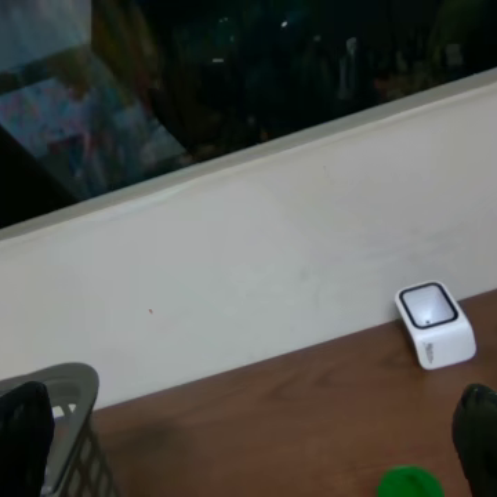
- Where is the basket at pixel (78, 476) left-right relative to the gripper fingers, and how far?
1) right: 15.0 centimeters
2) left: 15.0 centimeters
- 2
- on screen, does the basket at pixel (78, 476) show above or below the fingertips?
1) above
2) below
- 2
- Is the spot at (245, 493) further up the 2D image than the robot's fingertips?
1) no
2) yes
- 1
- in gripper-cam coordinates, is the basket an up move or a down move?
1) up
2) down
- 2
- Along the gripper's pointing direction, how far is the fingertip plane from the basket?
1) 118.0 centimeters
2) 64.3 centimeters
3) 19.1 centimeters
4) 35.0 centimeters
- 3
